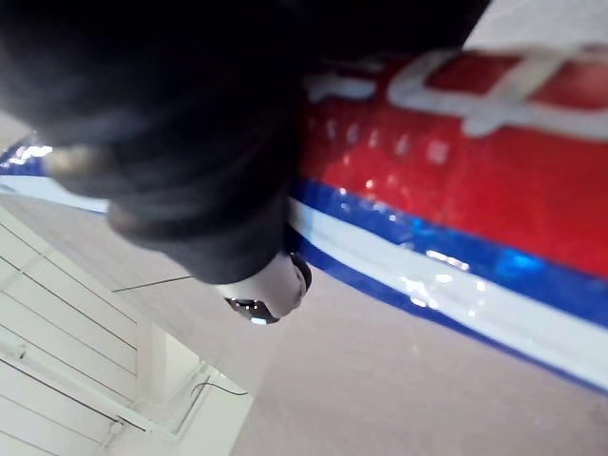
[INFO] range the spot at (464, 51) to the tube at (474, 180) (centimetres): 2.6
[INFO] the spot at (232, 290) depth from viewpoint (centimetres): 10.2
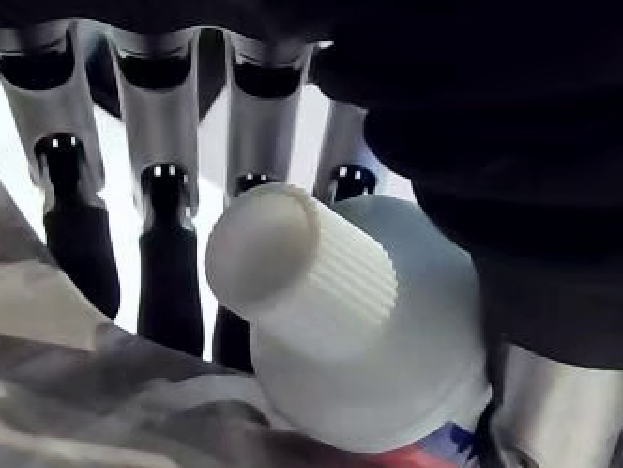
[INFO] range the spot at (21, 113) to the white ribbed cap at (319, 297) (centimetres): 8.0
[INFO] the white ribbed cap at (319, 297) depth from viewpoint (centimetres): 9.0
